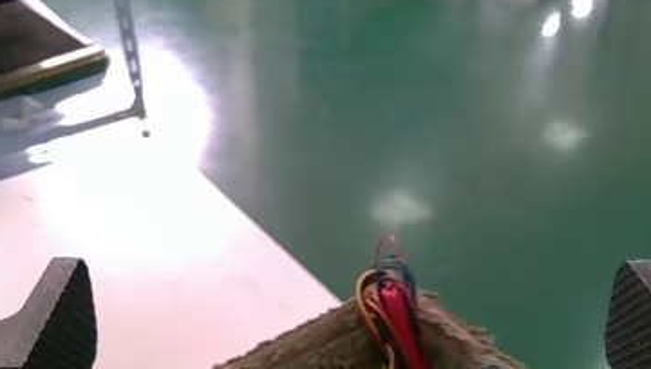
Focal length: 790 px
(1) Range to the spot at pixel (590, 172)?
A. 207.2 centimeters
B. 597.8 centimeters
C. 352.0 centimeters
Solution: A. 207.2 centimeters
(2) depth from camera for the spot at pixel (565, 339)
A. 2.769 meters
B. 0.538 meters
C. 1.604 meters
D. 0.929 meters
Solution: C. 1.604 meters
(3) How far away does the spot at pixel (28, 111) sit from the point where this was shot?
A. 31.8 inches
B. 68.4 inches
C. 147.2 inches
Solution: B. 68.4 inches
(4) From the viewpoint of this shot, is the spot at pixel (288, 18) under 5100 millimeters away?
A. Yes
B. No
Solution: A. Yes
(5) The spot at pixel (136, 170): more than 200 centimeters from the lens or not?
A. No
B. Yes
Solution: A. No
